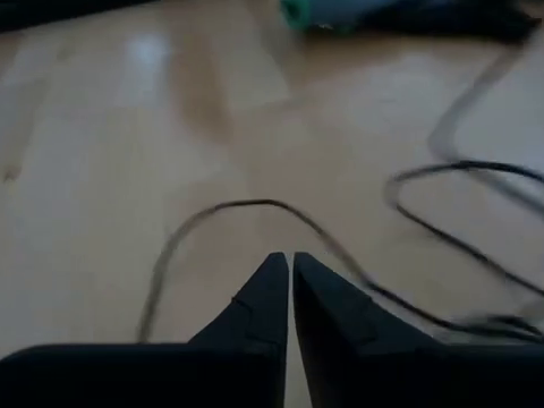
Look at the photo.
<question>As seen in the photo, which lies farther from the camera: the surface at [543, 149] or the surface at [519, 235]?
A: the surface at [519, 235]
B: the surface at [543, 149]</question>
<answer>B</answer>
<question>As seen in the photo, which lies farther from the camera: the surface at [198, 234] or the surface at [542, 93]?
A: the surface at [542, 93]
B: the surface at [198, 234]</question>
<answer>A</answer>
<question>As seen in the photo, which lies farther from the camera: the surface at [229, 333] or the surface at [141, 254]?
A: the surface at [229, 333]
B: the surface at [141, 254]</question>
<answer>B</answer>
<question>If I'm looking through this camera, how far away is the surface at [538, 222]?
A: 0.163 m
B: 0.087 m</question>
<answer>A</answer>
